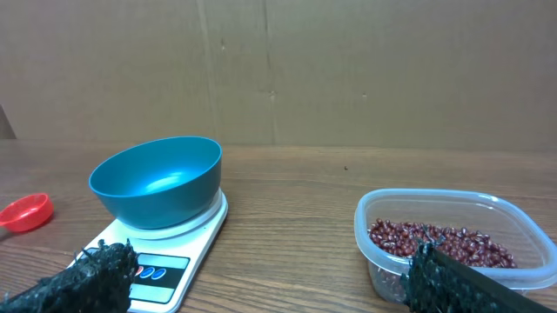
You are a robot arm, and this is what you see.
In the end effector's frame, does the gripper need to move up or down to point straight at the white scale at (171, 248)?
down
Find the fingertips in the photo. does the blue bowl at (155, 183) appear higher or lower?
higher
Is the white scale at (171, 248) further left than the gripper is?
yes
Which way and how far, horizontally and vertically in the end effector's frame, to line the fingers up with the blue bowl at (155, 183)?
left: 18.8 centimeters, then down: 14.8 centimeters
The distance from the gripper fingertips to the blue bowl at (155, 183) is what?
about 38.7 centimeters
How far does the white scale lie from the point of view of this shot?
about 33.6 centimeters
